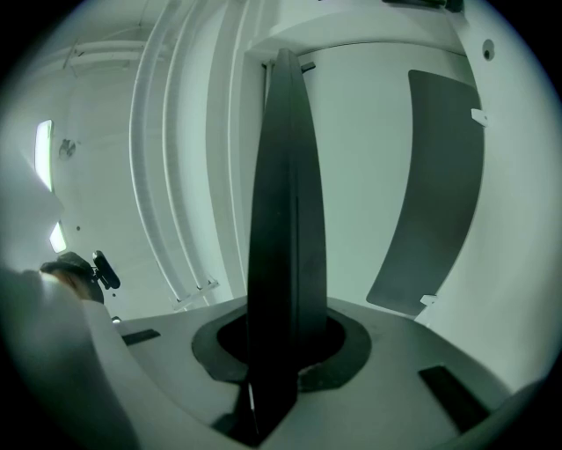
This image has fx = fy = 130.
is the spot at <183, 251> closer than 60 centimeters to the camera No.
camera distance: the spot at <342, 225> less than the spot at <378, 138>? No.
Who's closer to the camera, the spot at <167, 260> or the spot at <365, 117>? Use a full sentence. For the spot at <167, 260> versus the spot at <365, 117>, closer to the camera is the spot at <365, 117>.
How far away from the viewer does the spot at <200, 122> sit? [cm] Use a full sentence. The depth of the spot at <200, 122> is 62.2 centimeters.
How far is the spot at <241, 139> from me, looking through this camera? [cm] Use a full sentence. The camera sees the spot at <241, 139> at a depth of 66.1 centimeters.
how far apart the spot at <378, 138> and the spot at <183, 251>
[cm] Use a full sentence. In the real scene, the spot at <378, 138> and the spot at <183, 251> are separated by 126.7 centimeters, point to point.
